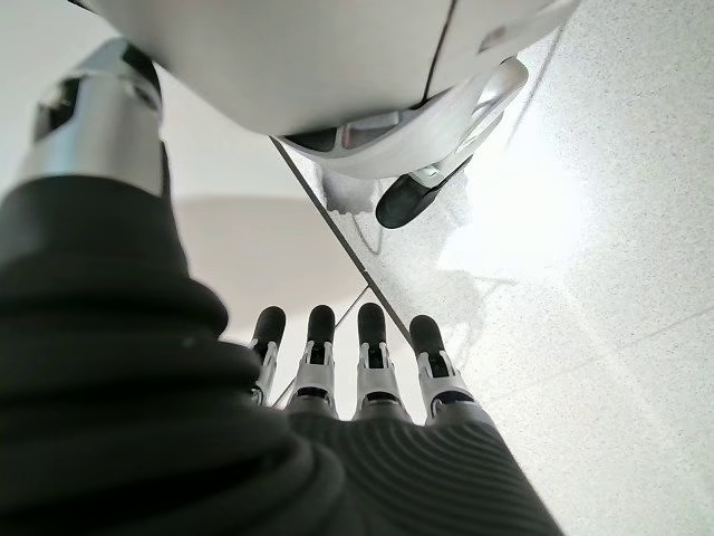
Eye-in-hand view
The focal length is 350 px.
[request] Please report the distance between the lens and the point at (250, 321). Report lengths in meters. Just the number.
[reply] 0.275
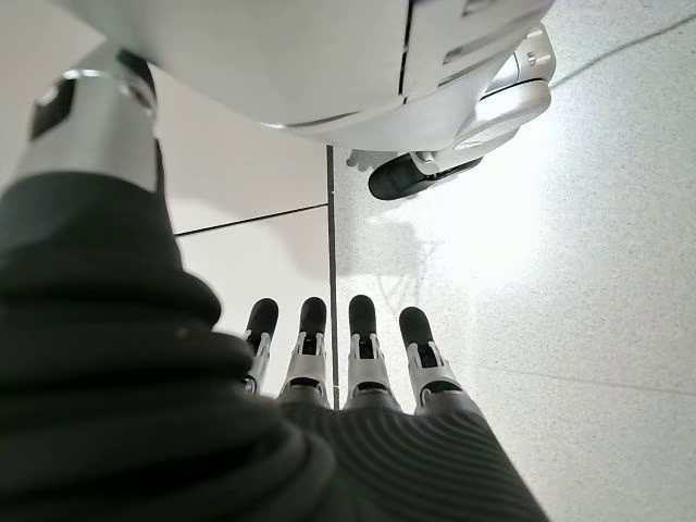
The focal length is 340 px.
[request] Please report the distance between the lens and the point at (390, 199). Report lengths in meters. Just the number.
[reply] 0.567
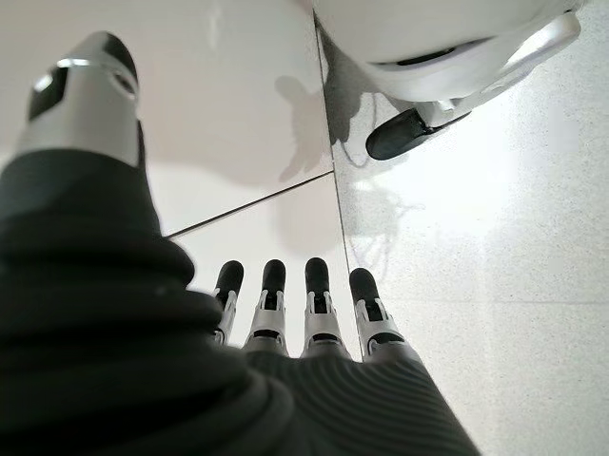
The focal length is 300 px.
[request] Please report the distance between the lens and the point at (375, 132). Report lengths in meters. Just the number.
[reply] 0.532
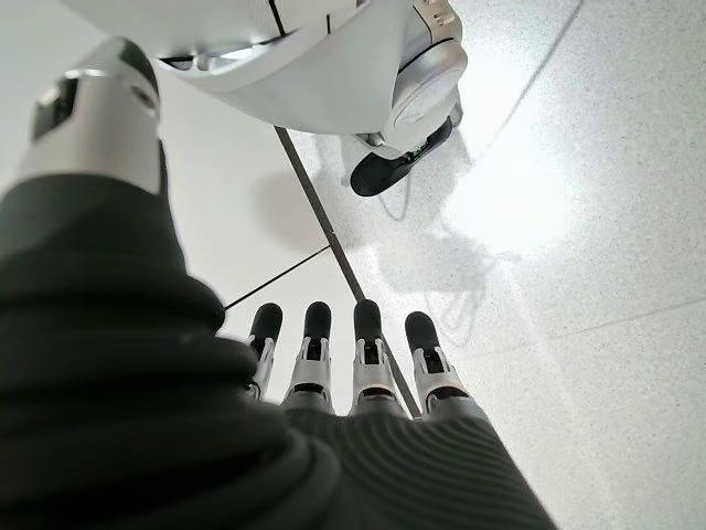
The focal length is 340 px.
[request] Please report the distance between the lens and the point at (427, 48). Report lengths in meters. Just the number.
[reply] 0.237
